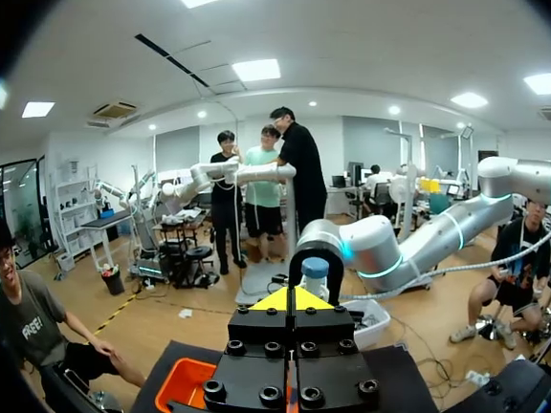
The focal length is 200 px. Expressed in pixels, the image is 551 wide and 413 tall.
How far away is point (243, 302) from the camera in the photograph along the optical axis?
1.65 metres

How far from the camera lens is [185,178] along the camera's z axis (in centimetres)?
516.0

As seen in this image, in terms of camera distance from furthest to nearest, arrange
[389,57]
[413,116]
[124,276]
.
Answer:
[413,116] → [124,276] → [389,57]

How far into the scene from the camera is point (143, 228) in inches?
87.17

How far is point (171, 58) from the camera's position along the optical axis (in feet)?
5.39

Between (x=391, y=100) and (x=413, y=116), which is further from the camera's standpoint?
(x=413, y=116)

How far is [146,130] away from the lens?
167.24 inches

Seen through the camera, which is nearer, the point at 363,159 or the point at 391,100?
the point at 391,100

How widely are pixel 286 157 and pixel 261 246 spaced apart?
129.7cm

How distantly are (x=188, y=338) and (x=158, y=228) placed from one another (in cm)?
107.6

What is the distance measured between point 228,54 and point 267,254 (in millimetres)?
2538

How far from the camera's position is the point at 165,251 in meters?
2.23

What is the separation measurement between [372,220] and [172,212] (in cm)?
212.4

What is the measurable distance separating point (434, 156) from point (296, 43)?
5.05 metres

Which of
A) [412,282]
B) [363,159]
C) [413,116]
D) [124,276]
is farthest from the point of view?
[363,159]

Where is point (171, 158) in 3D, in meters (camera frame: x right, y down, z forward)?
(-2.977, -1.385, 5.158)

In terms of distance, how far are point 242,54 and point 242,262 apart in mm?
2604

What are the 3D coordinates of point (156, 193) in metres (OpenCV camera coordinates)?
(-1.758, -0.199, 2.623)

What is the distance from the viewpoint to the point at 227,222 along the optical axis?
2.27 m

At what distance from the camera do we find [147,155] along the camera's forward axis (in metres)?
5.11

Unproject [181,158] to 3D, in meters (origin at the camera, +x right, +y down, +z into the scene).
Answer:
(-2.633, -1.347, 5.120)

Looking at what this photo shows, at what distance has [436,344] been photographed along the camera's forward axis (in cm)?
87.8

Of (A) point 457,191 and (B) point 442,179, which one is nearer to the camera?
(A) point 457,191
